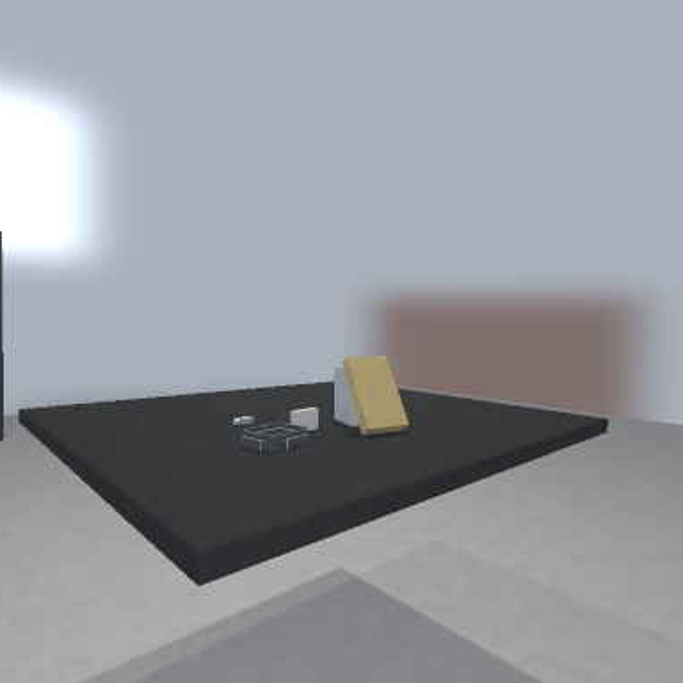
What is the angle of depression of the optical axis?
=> 2°.
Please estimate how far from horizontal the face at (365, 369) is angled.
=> 55°.
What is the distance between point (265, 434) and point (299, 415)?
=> 12 centimeters.
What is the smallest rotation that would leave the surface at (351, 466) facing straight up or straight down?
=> 0°.
